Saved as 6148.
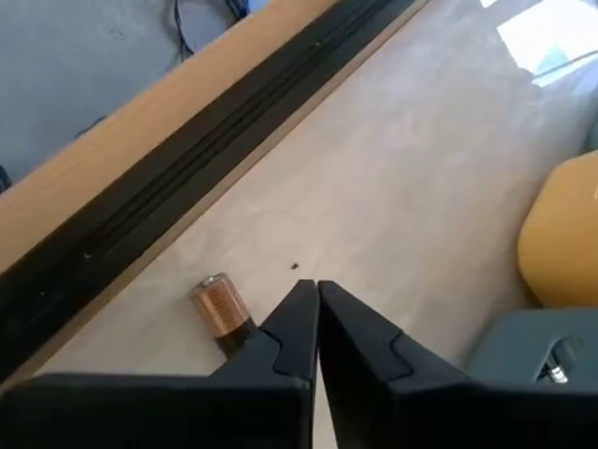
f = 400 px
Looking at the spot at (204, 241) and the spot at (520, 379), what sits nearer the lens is the spot at (204, 241).
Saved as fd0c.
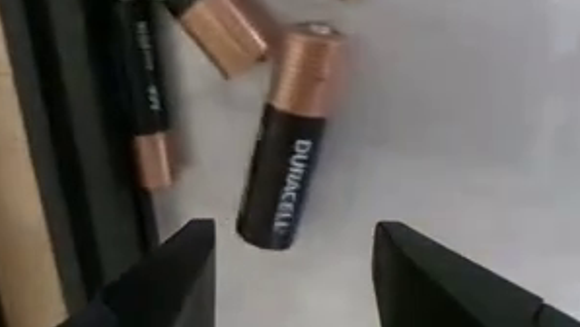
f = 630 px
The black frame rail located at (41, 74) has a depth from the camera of 12.9 cm.
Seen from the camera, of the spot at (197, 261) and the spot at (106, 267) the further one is the spot at (106, 267).
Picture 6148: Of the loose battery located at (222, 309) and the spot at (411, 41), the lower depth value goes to the loose battery located at (222, 309).
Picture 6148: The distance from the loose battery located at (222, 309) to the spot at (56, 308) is 4.7 cm.
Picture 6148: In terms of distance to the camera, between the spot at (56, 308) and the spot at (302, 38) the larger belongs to the spot at (302, 38).
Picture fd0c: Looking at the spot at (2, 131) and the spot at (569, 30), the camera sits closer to the spot at (569, 30).
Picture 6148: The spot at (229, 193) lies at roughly 14.1 cm from the camera.
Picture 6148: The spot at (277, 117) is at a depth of 14.3 cm.
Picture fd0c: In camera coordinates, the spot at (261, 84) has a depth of 14.2 cm.
